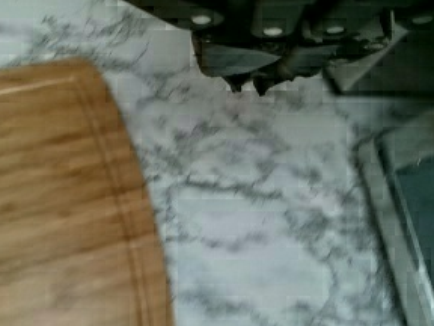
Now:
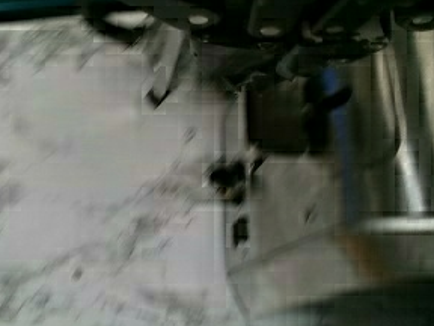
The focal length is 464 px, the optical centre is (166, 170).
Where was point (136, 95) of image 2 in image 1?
out of view
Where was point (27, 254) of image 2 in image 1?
[170, 58]
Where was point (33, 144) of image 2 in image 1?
out of view
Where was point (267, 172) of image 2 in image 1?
out of view
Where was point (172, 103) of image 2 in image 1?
out of view
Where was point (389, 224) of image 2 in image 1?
out of view
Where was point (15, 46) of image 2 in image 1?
out of view
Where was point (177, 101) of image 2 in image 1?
out of view
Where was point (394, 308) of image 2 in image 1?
out of view
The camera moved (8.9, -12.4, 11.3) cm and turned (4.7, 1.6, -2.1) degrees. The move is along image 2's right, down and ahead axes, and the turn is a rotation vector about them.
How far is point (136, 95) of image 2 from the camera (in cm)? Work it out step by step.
Match in image 1: out of view, so can't triangulate
Depth ≈ 36.9 cm
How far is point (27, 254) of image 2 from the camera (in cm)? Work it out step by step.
Match in image 1: (170, 58)
Lens distortion: small
Corrected for the turn = (170, 58) rotated by (-4.7, -1.6, 2.1) degrees = (160, 98)
Parallax in y = 98 - 254 = -156 px
Pixels from centre = 98 - 170 = -72 px
Depth = (focal length · move down - pixels from centre · move ahead) / parallax = (464 · (-12.4) - (-72) · 11.3) / (-156) = (-5753.6 - (-813.6)) / (-156) = -4940 / (-156) = 31.7 cm
